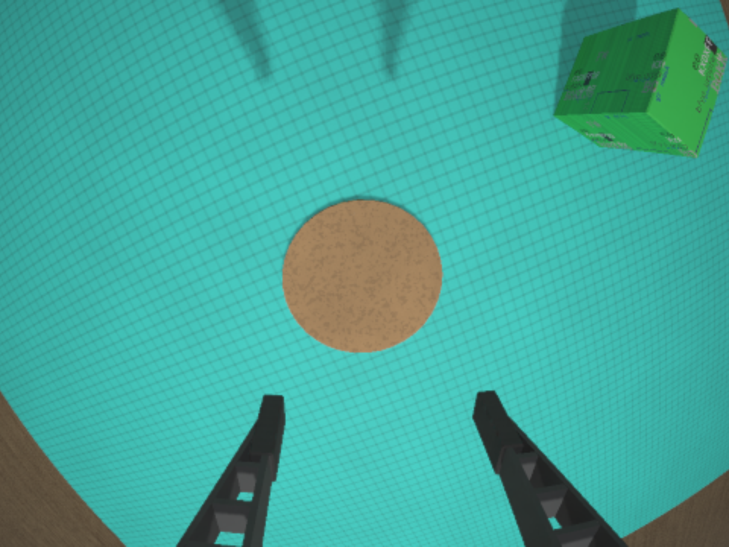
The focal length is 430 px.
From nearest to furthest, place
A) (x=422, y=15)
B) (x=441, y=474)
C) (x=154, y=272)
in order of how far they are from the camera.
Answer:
(x=422, y=15) → (x=154, y=272) → (x=441, y=474)

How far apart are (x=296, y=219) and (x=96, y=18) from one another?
19.9 centimetres

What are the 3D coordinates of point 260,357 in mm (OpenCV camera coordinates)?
(-73, 59, 295)

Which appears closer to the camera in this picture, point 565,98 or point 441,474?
point 565,98

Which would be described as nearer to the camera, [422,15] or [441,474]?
[422,15]

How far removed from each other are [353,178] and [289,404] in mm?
170

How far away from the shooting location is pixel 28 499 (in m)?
1.447

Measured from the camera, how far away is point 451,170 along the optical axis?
26.5 centimetres

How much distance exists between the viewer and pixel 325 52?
0.781ft

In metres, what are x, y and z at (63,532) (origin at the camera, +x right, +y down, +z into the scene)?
(-1.478, 1.305, 1.519)

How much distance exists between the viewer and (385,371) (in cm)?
30.5

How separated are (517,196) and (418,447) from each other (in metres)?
0.206

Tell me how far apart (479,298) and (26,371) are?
0.376 m

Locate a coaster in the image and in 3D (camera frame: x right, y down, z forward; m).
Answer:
(362, 275), at (-0.001, 0.001, 0.278)

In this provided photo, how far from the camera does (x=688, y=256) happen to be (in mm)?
296

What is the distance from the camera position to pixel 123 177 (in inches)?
9.86

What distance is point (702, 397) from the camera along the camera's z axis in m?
0.347

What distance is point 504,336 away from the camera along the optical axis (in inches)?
11.94

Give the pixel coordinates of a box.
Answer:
(644, 85)
